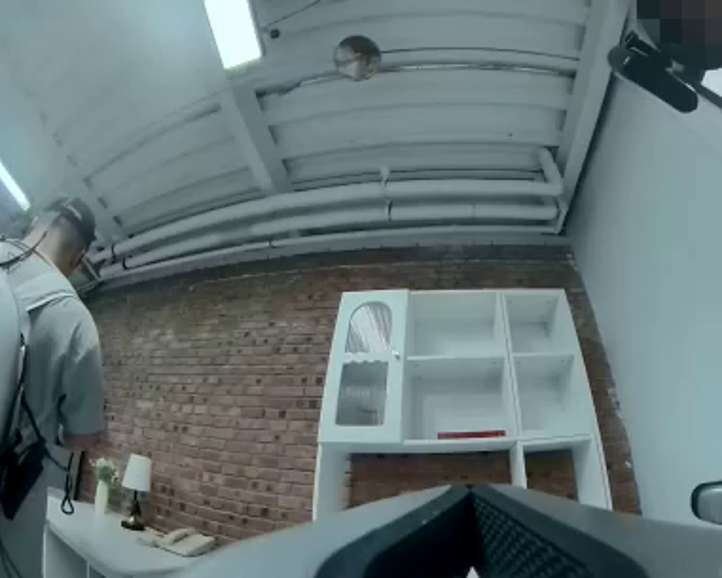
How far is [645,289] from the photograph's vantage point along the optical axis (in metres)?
0.858

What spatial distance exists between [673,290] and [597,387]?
2.015 ft

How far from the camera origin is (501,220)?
1614 mm

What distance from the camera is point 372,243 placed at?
1.990 m

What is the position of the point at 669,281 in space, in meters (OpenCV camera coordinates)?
(1.161, -0.098, 0.706)

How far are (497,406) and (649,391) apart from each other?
0.697m

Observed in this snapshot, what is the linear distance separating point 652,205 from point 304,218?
1.853 m

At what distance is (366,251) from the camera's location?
1.993 meters

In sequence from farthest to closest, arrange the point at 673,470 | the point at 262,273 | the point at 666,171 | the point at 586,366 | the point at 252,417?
the point at 262,273 > the point at 252,417 > the point at 586,366 > the point at 666,171 > the point at 673,470

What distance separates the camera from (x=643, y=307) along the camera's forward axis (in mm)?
860

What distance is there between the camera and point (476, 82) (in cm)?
138.4

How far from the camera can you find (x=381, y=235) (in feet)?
6.119

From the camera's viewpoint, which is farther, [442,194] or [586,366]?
[442,194]

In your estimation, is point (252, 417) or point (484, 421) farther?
point (252, 417)

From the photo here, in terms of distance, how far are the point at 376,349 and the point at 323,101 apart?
57.91 inches

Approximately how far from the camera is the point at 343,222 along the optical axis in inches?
70.78

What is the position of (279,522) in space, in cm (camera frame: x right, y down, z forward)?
(-44.5, 100.7, 108.4)

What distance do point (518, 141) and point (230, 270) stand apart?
2177 mm

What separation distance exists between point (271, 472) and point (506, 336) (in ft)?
4.109

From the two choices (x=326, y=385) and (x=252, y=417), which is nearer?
(x=326, y=385)

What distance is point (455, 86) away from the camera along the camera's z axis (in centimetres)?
143.4

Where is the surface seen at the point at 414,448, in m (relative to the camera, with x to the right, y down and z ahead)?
(0.165, 0.570, 0.922)

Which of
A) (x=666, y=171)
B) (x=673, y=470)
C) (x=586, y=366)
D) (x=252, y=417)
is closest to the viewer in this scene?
(x=673, y=470)
